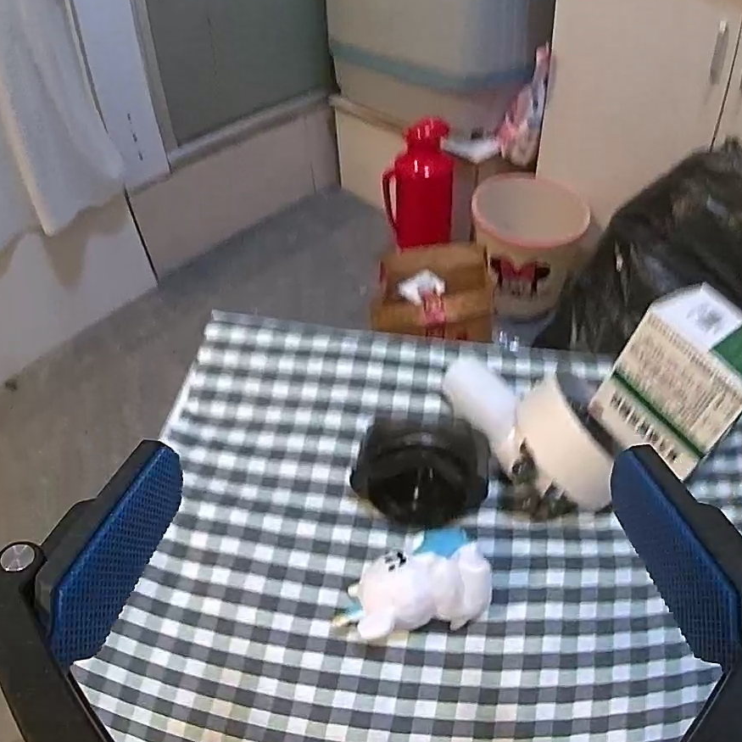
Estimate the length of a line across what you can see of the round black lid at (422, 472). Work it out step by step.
Real size ≈ 7.4 cm
Edge pixels: (350, 474), (491, 472)
Apparent size = √((491 - 350)² + (474 - 472)²) = 141 px
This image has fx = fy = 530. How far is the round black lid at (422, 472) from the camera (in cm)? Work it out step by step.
Depth = focal length · real size / apparent size = 530 · 7.4 / 141 = 27.8 cm
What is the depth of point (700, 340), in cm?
23.6
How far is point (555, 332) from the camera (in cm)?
90.1
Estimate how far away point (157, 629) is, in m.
0.219
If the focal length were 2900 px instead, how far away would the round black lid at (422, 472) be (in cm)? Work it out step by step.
Depth = focal length · real size / apparent size = 2900 · 7.4 / 141 = 152.2 cm
